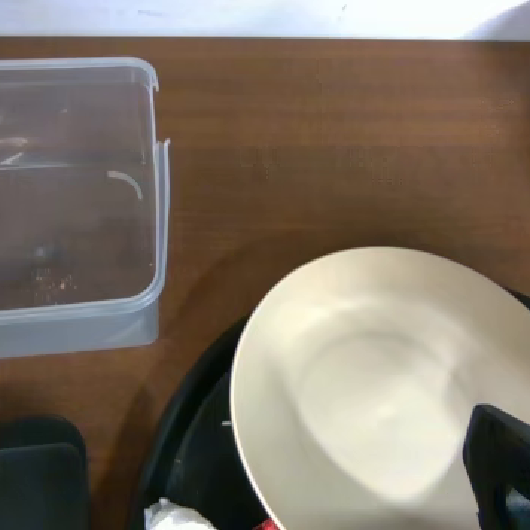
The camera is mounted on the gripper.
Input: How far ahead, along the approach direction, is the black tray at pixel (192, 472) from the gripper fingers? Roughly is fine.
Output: 14cm.
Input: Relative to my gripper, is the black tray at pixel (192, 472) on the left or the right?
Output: Left.
